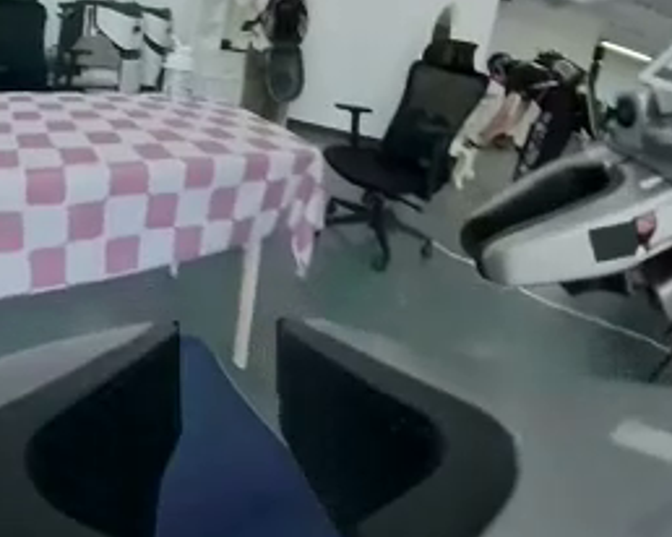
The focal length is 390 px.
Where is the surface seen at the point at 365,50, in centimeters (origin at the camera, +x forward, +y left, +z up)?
(331.1, -36.0, 197.2)

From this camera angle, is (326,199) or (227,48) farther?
(227,48)

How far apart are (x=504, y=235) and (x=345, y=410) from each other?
14.4cm

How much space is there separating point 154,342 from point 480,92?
2115 mm

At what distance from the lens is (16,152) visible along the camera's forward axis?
49.6cm

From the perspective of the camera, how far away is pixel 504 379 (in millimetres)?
1575

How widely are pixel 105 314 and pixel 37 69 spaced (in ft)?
5.693

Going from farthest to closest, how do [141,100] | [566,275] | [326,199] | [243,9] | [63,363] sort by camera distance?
1. [243,9]
2. [326,199]
3. [141,100]
4. [566,275]
5. [63,363]

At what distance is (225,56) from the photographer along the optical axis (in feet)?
9.773

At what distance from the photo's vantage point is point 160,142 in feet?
2.325

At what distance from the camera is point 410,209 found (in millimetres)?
2743

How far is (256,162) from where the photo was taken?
784mm

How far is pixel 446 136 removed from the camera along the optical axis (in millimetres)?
1870

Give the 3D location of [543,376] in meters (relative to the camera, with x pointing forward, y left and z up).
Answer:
(1.626, -0.826, -0.457)

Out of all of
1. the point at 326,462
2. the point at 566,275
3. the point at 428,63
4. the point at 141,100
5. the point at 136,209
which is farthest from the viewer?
the point at 428,63

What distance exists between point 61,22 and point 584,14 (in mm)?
6717

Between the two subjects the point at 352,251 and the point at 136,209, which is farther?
the point at 352,251

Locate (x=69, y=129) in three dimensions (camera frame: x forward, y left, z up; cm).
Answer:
(64.0, 54.0, 25.9)

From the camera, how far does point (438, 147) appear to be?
1.843 meters

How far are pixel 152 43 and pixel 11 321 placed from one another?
3210 mm

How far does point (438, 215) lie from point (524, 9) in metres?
4.373

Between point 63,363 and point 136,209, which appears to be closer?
point 63,363

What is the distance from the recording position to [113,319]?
1259 millimetres
